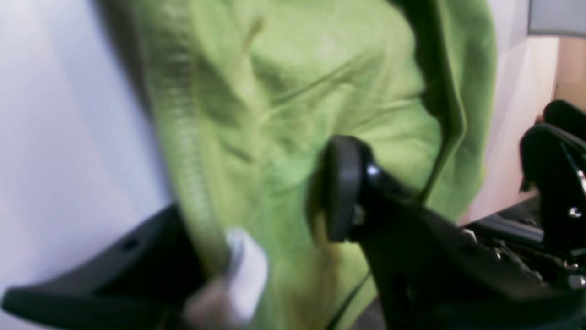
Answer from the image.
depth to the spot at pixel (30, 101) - 6.5 centimetres
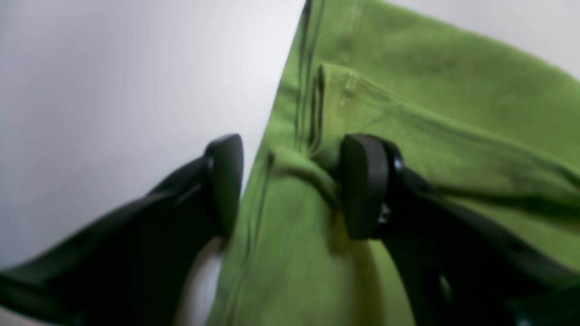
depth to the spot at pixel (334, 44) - 12.7 centimetres
